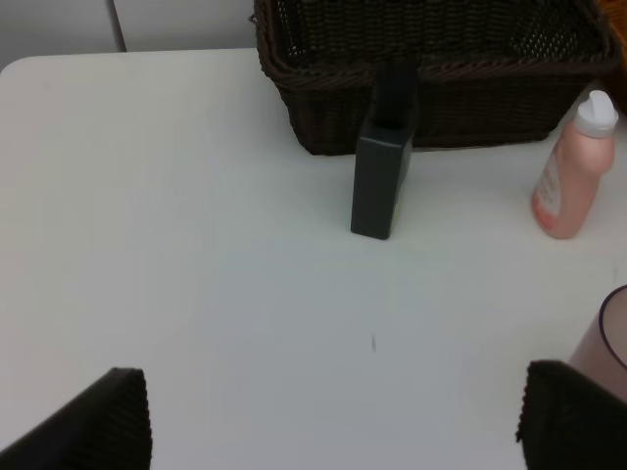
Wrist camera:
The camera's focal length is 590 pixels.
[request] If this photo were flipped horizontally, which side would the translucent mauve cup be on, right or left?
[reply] Left
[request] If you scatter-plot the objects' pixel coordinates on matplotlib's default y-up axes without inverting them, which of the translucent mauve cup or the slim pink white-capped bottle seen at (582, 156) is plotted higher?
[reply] The translucent mauve cup
